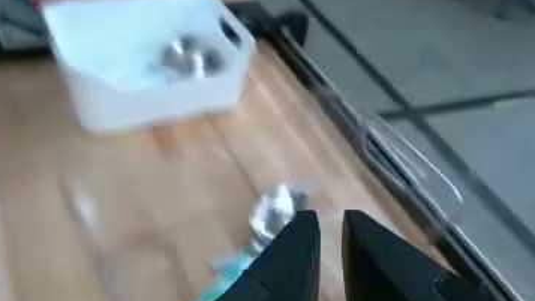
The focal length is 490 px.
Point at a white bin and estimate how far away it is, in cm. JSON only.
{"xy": [111, 30], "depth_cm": 56.3}
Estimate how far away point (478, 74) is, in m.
2.556
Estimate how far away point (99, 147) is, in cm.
48.5
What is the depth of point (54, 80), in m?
0.550
